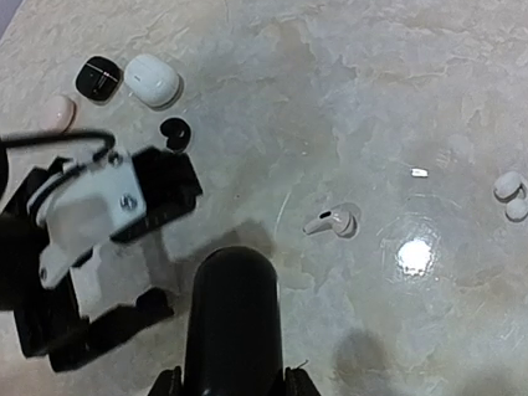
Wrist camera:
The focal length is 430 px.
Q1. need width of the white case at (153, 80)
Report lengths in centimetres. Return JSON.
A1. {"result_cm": 3.9}

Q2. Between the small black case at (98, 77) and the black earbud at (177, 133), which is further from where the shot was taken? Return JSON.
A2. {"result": "small black case"}

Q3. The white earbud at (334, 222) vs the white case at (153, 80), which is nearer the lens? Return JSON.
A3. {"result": "white earbud"}

